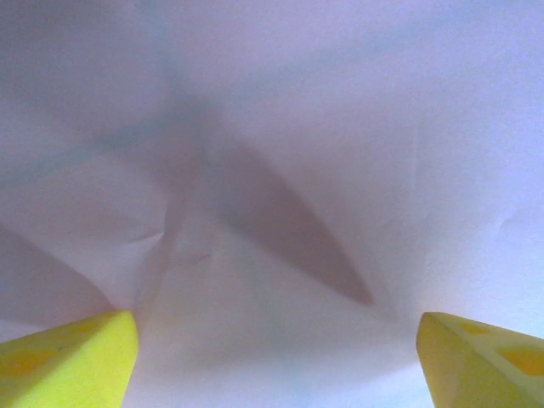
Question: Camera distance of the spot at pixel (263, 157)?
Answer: 8.9 cm.

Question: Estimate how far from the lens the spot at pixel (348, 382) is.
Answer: 10.3 cm.

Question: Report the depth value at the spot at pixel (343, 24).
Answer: 8.4 cm.

